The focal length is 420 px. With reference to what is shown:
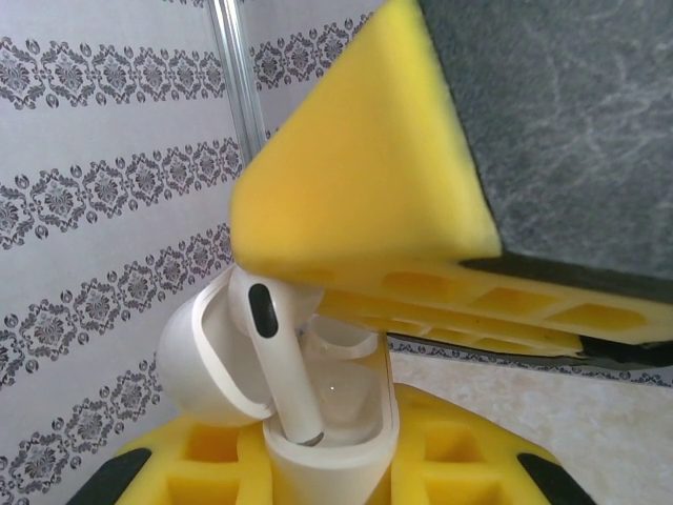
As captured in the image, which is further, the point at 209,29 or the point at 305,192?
the point at 209,29

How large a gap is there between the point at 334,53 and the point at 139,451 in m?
0.649

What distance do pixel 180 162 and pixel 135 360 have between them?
290 mm

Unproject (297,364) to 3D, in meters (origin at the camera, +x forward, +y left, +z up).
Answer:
(0.060, 0.005, -0.016)

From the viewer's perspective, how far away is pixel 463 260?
40mm

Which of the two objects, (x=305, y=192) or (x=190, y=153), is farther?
(x=190, y=153)

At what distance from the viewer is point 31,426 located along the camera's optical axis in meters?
0.444

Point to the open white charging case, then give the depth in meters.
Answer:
[337, 463], 0.056 meters

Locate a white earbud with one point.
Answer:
[276,358]

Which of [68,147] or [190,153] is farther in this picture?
[190,153]

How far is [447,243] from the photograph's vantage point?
4.0 centimetres

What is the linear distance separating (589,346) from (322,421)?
4.7 centimetres

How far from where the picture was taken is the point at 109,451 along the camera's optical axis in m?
0.521

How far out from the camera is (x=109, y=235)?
0.522m

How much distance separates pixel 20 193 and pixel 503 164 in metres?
0.526

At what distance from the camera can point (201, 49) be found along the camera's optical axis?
645 mm

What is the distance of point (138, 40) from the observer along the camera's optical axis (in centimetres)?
55.2

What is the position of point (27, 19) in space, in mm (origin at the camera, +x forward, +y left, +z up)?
(438, 322, 253)

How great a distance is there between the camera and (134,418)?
551 millimetres
